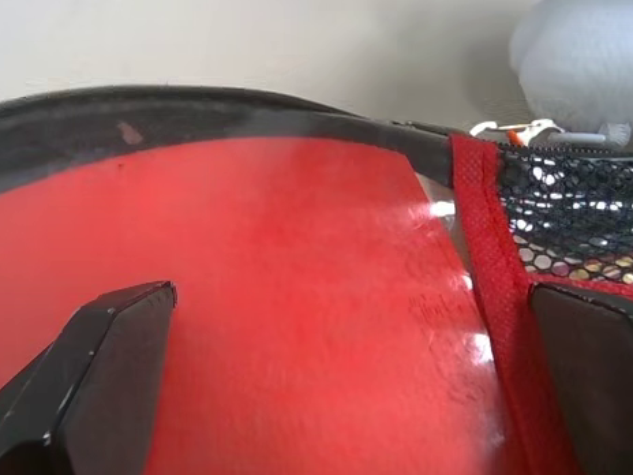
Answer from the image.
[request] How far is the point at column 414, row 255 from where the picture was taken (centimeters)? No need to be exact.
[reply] Approx. 11 centimeters.
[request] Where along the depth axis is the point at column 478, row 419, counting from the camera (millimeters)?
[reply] Approx. 93 millimeters.
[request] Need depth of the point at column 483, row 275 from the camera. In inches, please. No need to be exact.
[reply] Approx. 4 inches.
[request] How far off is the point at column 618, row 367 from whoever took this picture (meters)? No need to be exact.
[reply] Approx. 0.07 meters.
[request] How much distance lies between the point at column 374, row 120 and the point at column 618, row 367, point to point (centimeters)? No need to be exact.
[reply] Approx. 8 centimeters.
